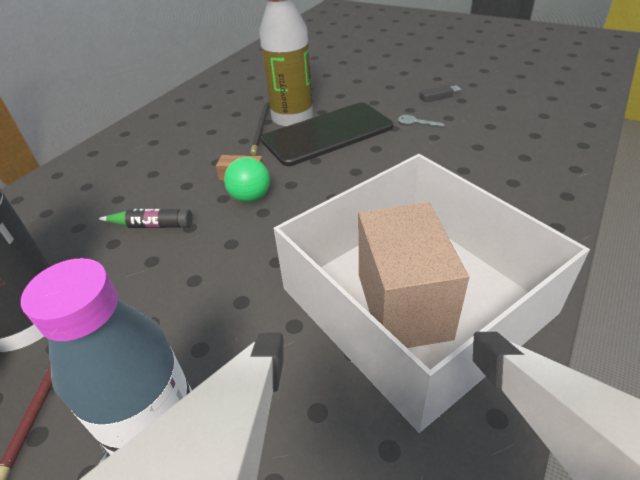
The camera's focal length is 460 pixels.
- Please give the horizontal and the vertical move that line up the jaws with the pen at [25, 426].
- left by 203 millimetres / down by 91 millimetres
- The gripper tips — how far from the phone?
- 388 millimetres
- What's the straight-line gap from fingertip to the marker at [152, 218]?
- 309 millimetres
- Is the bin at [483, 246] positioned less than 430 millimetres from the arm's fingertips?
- yes
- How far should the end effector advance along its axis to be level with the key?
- 392 millimetres
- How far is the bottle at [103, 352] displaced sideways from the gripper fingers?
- left by 106 millimetres
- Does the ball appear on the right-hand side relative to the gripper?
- no
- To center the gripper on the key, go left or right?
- right
